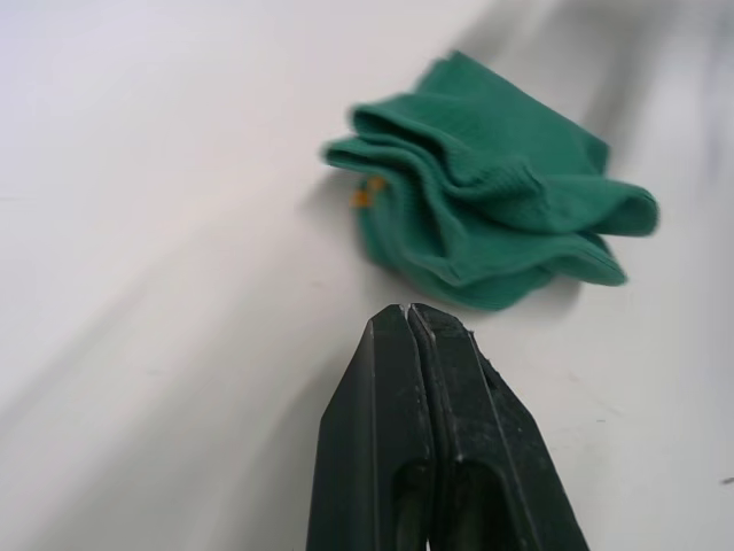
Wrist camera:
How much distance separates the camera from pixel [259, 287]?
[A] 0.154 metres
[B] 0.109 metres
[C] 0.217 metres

[A] 0.154 metres

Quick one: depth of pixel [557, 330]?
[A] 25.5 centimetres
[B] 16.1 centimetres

[B] 16.1 centimetres

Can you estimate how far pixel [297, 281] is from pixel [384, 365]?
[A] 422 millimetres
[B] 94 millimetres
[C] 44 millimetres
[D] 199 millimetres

[B] 94 millimetres

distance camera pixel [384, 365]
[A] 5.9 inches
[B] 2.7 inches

[B] 2.7 inches

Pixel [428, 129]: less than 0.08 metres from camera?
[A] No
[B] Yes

[A] No

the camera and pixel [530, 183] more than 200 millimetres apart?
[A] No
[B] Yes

[A] No

